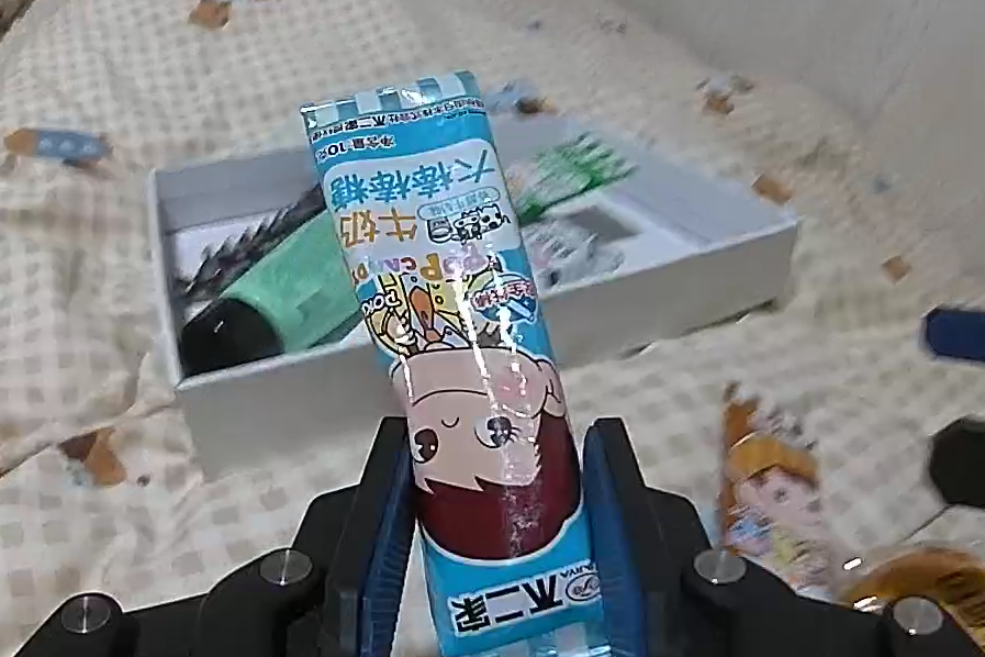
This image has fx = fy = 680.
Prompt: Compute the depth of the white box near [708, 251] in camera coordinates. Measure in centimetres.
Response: 25.9 cm, roughly.

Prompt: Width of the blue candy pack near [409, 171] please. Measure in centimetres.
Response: 2.9 cm wide.

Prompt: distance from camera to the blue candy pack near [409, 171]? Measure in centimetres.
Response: I'd estimate 13.6 cm.

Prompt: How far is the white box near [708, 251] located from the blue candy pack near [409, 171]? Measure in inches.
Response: About 6.3 in.

